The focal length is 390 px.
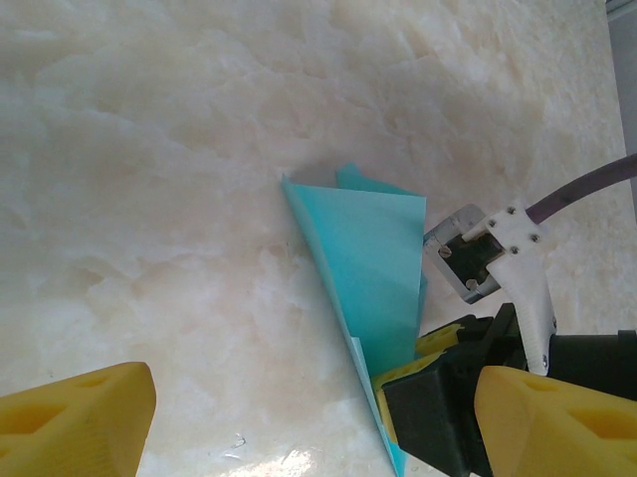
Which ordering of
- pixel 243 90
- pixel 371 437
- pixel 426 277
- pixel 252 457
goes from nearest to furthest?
pixel 252 457
pixel 243 90
pixel 371 437
pixel 426 277

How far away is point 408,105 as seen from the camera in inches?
12.19

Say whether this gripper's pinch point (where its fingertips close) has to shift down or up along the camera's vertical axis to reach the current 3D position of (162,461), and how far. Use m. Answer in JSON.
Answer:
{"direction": "down", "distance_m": 0.066}

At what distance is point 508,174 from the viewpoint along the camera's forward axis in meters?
0.388

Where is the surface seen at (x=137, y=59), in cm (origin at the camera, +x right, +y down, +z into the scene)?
(-8.6, -9.1, 19.2)

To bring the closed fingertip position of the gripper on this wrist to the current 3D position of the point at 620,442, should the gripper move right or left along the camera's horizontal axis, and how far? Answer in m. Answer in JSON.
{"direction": "right", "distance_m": 0.047}

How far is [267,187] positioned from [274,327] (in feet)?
0.261

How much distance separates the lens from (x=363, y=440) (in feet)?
0.799

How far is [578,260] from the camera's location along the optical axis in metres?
0.458

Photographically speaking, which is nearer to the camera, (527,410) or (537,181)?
(527,410)

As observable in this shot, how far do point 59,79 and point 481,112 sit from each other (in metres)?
0.344

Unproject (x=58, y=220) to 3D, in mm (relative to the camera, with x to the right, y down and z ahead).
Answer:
(-108, -9, 165)

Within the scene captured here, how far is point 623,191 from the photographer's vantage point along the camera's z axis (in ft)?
1.903

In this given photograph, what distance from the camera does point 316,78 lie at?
25.8 cm

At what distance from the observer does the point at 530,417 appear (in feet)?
0.239

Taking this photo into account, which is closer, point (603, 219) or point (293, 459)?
point (293, 459)

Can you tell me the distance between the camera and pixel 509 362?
0.181 metres

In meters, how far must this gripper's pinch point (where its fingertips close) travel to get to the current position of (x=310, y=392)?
0.142

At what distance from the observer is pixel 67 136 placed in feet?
0.560

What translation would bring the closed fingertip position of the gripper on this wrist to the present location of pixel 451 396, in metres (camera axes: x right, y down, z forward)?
(0.065, 0.039, 0.090)

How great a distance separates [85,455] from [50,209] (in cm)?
12.9

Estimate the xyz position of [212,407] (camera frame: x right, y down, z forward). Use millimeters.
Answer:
(-49, 82, 192)

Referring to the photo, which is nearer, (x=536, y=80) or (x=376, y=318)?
(x=376, y=318)

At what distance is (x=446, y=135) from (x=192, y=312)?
258mm

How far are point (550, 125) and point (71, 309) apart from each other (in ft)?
1.686

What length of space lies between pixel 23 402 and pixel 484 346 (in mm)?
182

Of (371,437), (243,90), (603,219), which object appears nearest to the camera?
(243,90)
